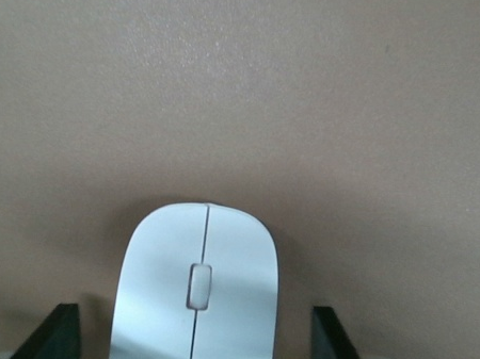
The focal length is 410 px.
- The white mouse at (194, 317) closer than 5cm to the fingertips?
- yes
